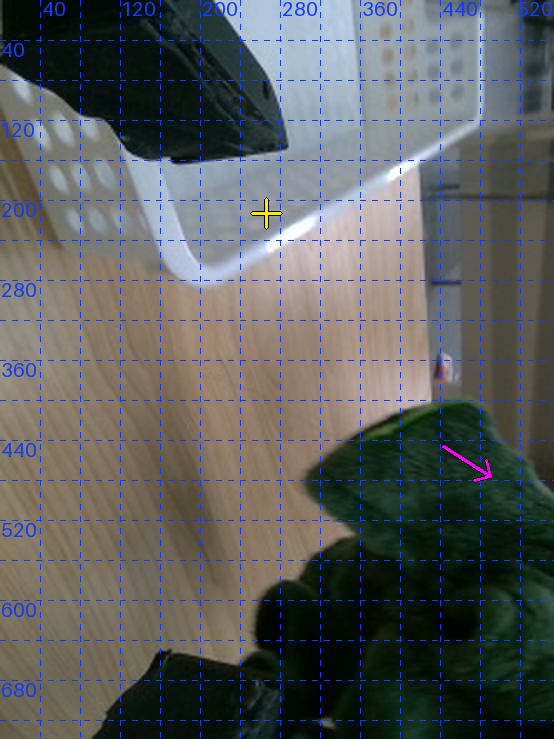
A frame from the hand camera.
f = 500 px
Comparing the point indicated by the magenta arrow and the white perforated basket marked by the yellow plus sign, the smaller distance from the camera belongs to the point indicated by the magenta arrow.
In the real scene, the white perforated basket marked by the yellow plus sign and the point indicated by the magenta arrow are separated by 0.13 metres, point to point.
